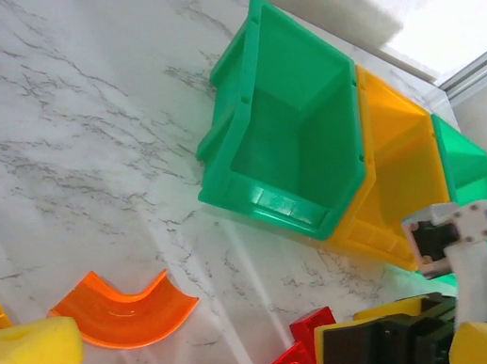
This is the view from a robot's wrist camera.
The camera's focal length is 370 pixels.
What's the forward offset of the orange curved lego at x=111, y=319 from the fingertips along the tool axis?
92 mm
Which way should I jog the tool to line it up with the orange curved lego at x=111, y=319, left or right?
left
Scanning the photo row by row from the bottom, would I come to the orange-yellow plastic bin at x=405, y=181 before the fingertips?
no
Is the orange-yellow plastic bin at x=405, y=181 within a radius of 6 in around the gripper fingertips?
no
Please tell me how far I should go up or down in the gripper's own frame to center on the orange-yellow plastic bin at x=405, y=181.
down: 89 mm
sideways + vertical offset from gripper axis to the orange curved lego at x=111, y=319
left: 92 mm, down: 84 mm
